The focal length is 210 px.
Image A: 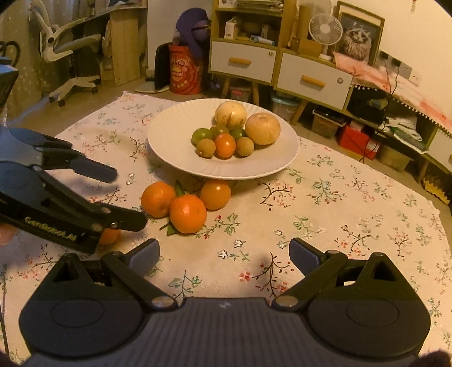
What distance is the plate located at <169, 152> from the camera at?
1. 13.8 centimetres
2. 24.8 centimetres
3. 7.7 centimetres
2. 24.8 centimetres
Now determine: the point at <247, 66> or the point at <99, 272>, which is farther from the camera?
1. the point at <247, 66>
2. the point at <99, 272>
1. the point at <247, 66>
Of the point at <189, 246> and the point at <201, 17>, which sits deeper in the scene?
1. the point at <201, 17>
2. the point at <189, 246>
1. the point at <201, 17>
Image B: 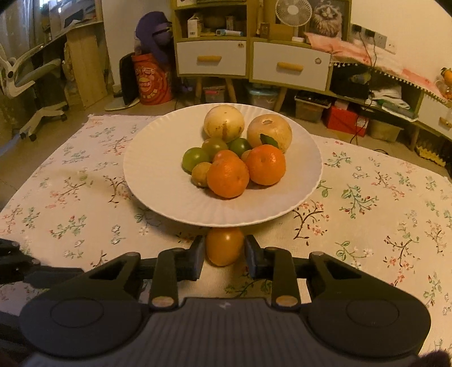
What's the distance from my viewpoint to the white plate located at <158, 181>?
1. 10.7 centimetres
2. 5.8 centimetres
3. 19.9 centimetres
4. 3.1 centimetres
3. 19.9 centimetres
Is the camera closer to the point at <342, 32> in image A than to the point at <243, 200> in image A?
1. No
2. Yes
1. No
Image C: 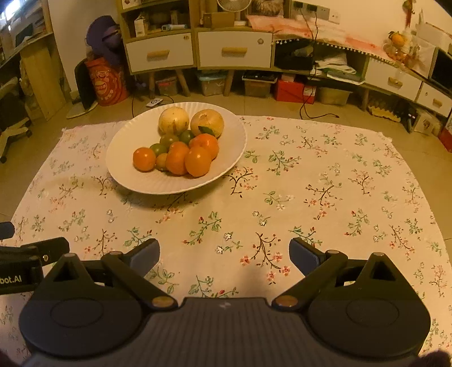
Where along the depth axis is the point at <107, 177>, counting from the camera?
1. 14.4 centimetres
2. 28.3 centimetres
2. 28.3 centimetres
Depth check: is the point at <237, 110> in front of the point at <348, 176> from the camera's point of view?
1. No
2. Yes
1. No
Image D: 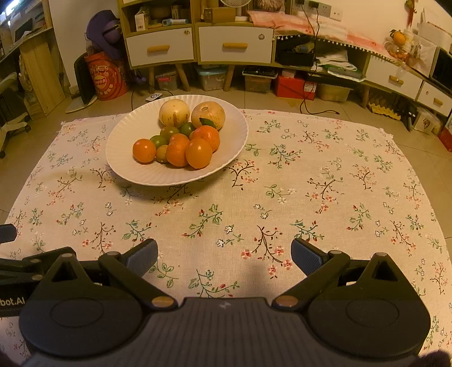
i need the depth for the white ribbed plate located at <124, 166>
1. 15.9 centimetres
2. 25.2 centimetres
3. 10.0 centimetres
2. 25.2 centimetres
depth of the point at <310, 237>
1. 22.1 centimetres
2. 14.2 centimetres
1. 22.1 centimetres
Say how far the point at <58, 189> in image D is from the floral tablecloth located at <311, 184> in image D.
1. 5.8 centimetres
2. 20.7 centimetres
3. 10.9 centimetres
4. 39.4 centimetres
4. 39.4 centimetres
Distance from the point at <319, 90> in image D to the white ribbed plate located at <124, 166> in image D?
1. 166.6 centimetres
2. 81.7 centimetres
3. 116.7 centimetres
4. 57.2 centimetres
3. 116.7 centimetres
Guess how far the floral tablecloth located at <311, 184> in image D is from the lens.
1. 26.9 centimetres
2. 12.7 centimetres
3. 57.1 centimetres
1. 26.9 centimetres
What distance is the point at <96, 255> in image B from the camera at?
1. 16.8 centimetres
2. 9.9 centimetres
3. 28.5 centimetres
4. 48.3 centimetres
1. 16.8 centimetres
